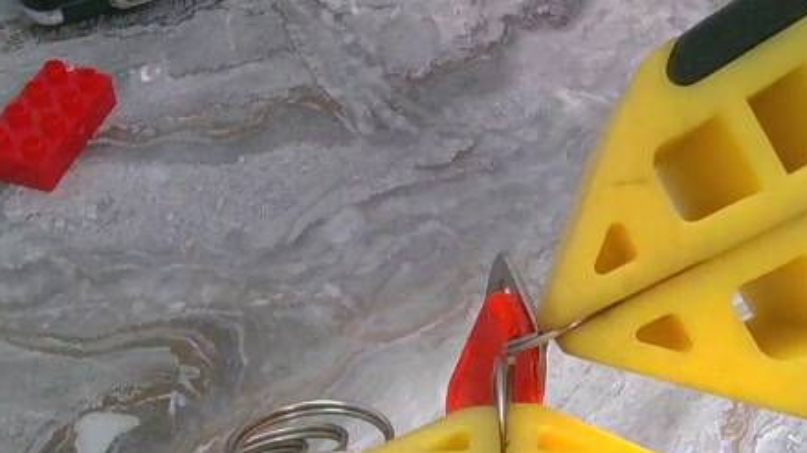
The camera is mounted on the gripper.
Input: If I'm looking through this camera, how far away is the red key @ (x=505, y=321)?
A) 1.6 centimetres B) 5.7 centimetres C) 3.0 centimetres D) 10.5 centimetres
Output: D
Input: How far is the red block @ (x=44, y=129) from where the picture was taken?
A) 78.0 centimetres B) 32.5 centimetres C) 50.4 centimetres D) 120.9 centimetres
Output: B
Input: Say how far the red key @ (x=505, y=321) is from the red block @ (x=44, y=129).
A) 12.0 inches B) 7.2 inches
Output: A
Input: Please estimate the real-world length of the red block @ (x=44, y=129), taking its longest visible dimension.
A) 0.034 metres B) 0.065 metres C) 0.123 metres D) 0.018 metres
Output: B
